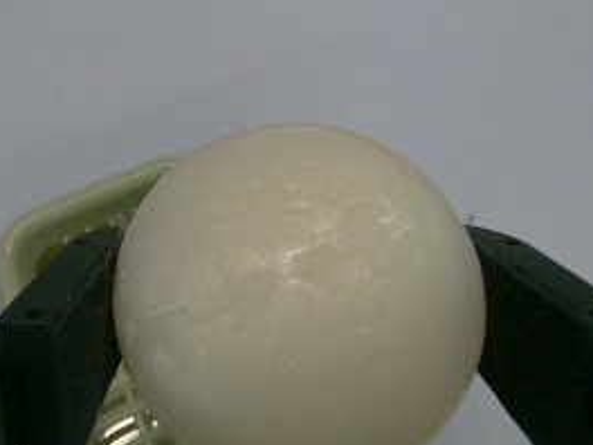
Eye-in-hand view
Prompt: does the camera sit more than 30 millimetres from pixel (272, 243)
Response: yes

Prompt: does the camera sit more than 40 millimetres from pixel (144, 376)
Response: yes

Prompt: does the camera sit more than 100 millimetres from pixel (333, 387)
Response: no

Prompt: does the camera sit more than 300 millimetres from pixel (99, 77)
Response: no

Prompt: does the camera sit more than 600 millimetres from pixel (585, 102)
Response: no

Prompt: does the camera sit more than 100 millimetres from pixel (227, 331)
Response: no

